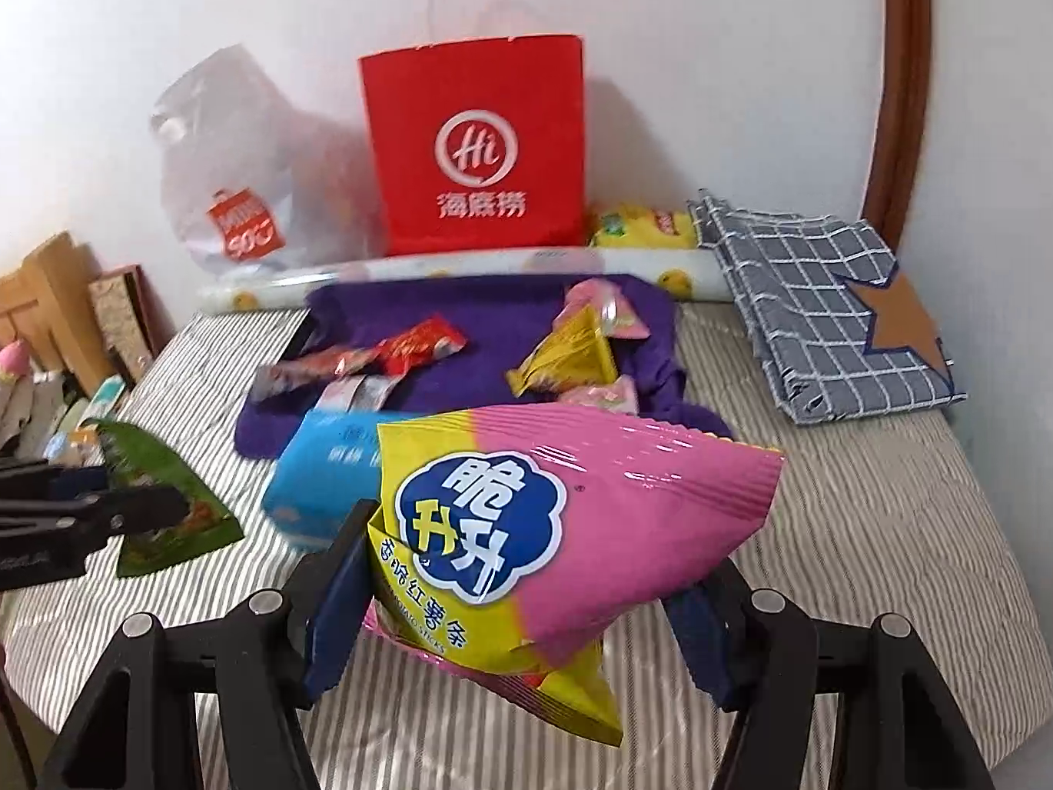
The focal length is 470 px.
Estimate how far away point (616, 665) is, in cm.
22.6
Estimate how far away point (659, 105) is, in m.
0.506
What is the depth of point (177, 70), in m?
0.448
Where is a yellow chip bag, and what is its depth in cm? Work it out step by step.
Position in the image: (576, 356)
Edges: (505, 375), (607, 341)
Size in the image = sqrt((607 - 505)**2 + (375 - 341)**2) = 108 px
Physical size ~ 8.9 cm
Distance = focal length * physical size / size in the image = 470 * 8.9 / 108 = 38.7 cm
